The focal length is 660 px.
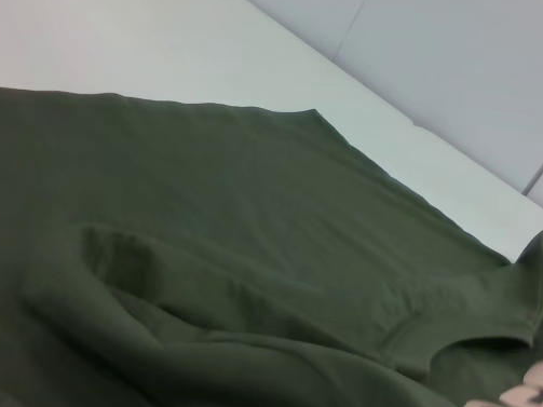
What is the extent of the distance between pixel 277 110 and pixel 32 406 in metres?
0.503

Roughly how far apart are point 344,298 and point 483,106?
1.972 feet

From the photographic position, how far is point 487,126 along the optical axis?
939 mm

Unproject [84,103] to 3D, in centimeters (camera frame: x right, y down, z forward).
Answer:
(-14.4, -7.8, 51.0)

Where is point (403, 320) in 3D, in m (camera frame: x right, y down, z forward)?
(0.088, 0.078, 0.444)

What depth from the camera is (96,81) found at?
0.557 m

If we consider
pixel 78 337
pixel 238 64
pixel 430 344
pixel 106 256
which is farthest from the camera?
pixel 238 64

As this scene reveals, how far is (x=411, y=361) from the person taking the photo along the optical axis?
0.402 metres

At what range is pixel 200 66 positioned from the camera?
730 mm

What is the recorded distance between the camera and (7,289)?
12.01 inches

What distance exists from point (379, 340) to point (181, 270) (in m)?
0.133

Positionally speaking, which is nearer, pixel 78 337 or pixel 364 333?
pixel 78 337

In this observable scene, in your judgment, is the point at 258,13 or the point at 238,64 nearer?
the point at 238,64

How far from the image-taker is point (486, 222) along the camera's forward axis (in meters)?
0.729

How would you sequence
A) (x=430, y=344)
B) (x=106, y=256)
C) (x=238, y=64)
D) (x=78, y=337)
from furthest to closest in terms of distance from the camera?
(x=238, y=64), (x=430, y=344), (x=106, y=256), (x=78, y=337)

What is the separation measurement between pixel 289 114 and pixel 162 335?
0.436m

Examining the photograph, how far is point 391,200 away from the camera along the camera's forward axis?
62.2 cm

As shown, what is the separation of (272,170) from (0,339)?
12.59 inches

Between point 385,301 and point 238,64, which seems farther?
point 238,64

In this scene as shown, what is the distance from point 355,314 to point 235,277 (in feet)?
0.280

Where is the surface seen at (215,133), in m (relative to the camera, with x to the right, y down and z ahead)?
(-0.050, -0.062, 0.580)

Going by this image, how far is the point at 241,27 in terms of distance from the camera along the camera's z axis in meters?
0.983

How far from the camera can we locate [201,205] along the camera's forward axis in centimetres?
45.8
